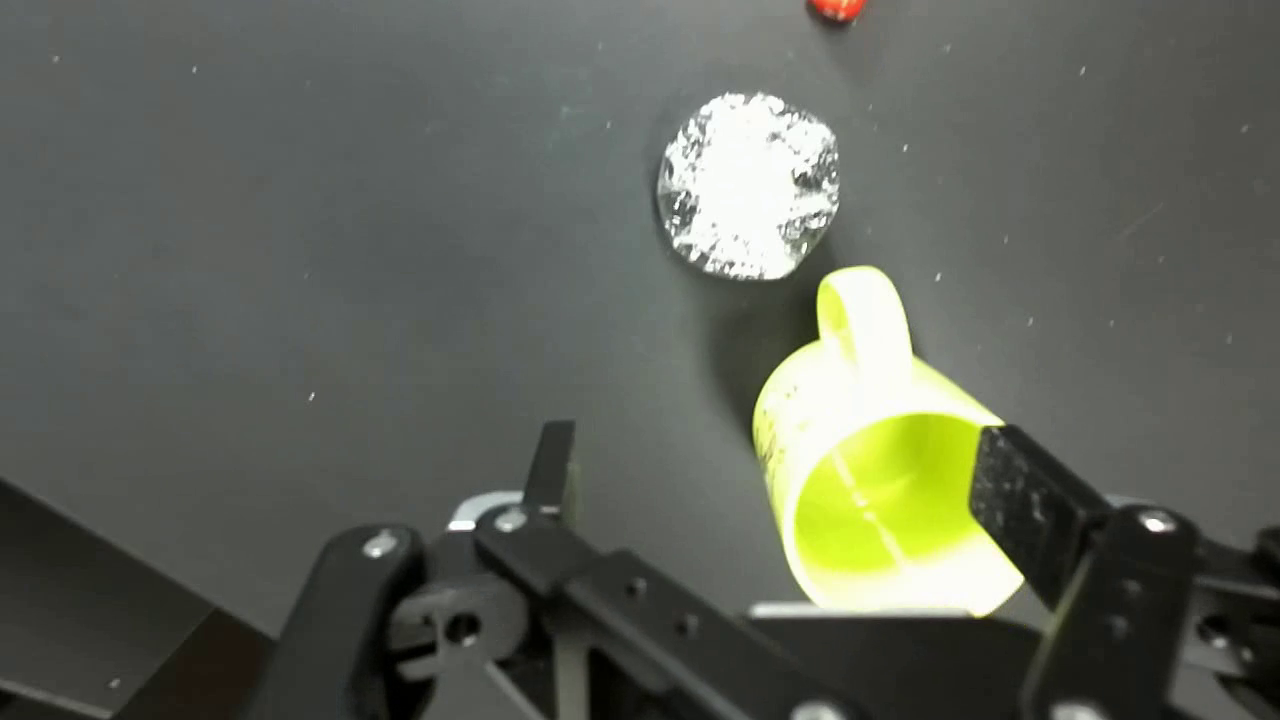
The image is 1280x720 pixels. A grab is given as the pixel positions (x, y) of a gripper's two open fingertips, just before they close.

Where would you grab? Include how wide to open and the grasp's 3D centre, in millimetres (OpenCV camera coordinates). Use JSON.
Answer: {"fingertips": [[684, 279], [806, 89]], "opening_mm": 90, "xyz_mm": [42, -73, 304]}

